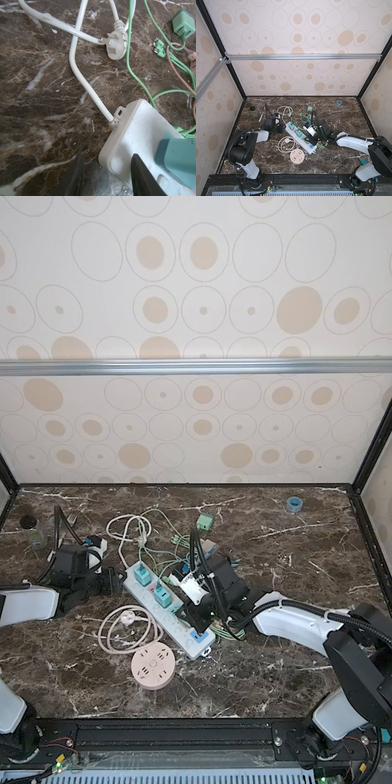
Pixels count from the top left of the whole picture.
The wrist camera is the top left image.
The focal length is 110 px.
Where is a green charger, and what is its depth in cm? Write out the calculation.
Location: (183, 23)
Edge pixels: (173, 15), (193, 33)
Size in pixels = √((193 - 173)² + (33 - 15)²) = 27 px
Physical size ≈ 5.6 cm
Distance from the camera = focal length × physical size / size in pixels = 110 × 5.6 / 27 = 22.8 cm
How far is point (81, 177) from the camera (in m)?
0.088
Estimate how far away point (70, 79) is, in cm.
12.8
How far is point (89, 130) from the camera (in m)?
0.122
